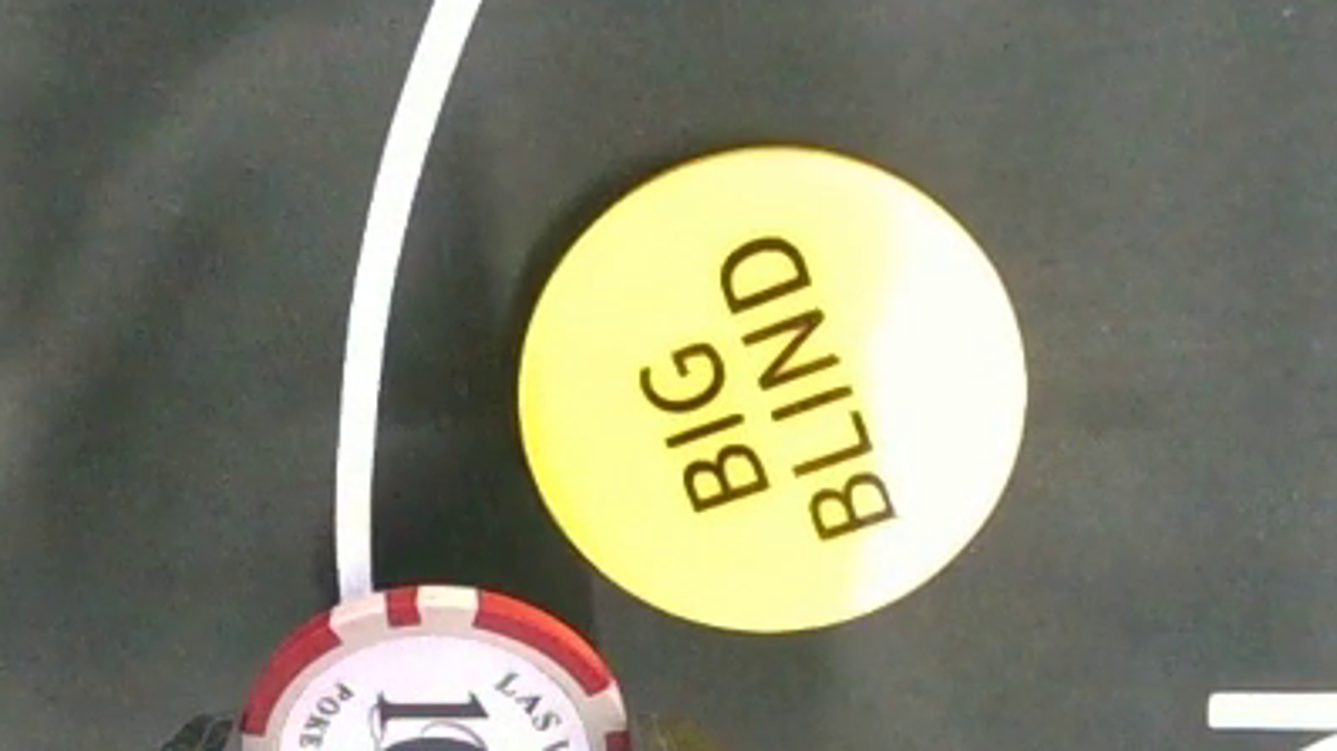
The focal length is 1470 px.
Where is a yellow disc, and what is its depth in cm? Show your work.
Position in the image: (769, 392)
Edge pixels: (520, 409), (1024, 371)
Size in pixels = √((1024 − 520)² + (409 − 371)²) = 505 px
Real size ≈ 5.0 cm
Distance = focal length × real size / size in pixels = 1470 × 5.0 / 505 = 14.6 cm
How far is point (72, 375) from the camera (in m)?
0.166
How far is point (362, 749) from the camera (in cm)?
14.8
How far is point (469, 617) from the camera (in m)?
0.139
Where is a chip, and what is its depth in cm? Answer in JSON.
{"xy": [436, 739], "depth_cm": 14.6}
